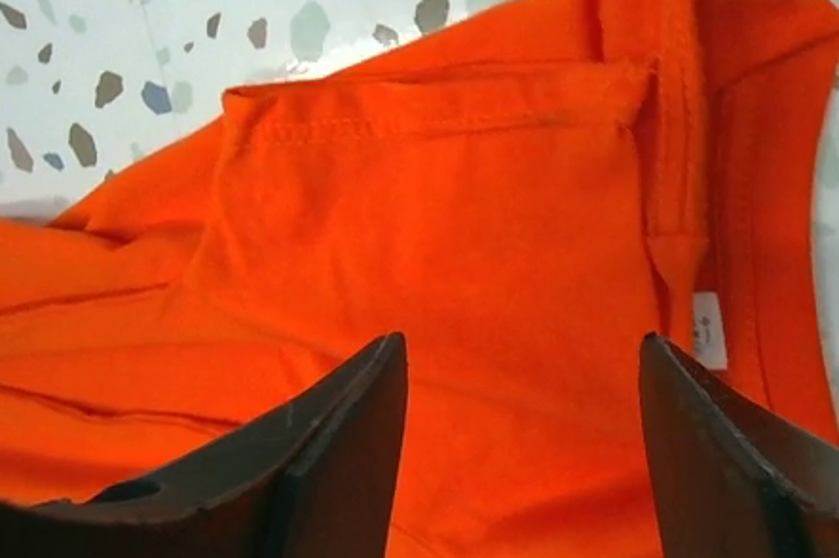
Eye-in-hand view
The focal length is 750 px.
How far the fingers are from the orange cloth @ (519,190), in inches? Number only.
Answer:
3.6
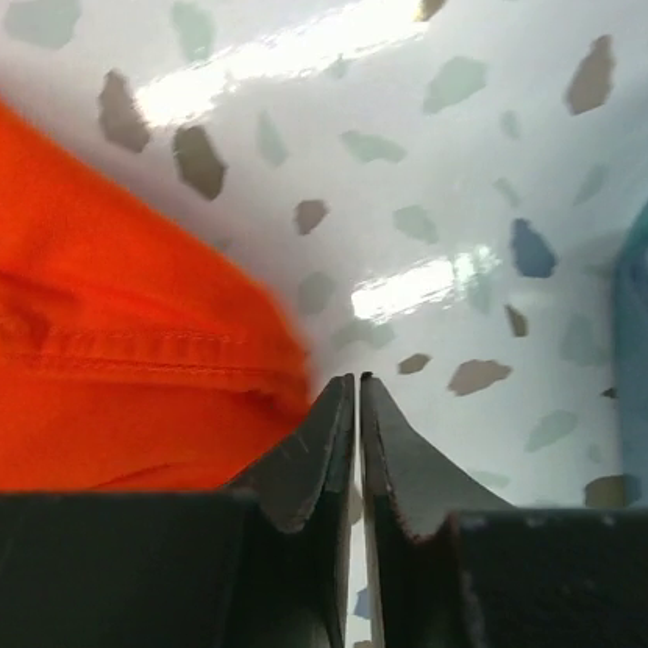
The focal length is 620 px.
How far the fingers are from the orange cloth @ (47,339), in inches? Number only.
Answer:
3.3
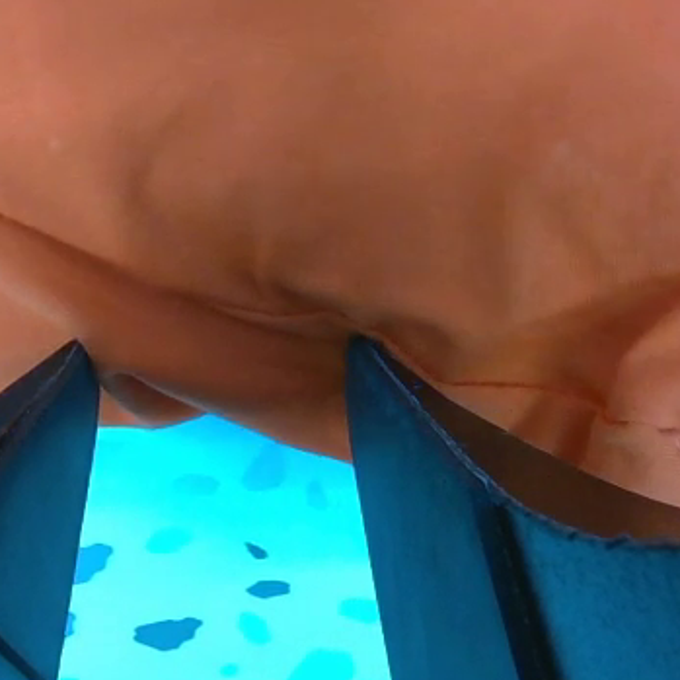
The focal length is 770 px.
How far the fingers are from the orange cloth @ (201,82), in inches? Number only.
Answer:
2.1
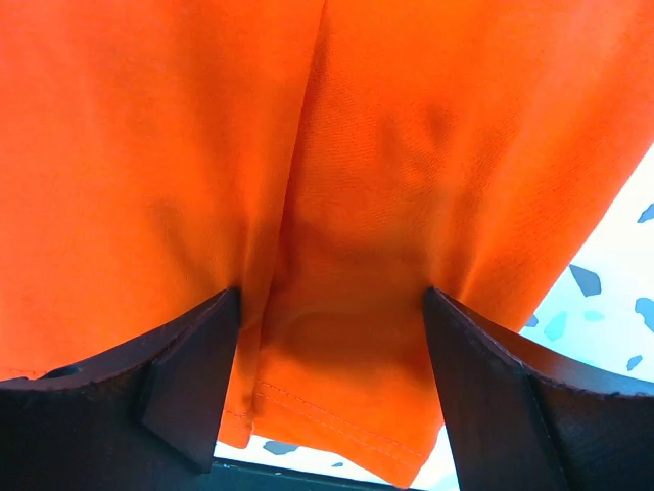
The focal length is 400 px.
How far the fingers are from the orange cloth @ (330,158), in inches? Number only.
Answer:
2.1
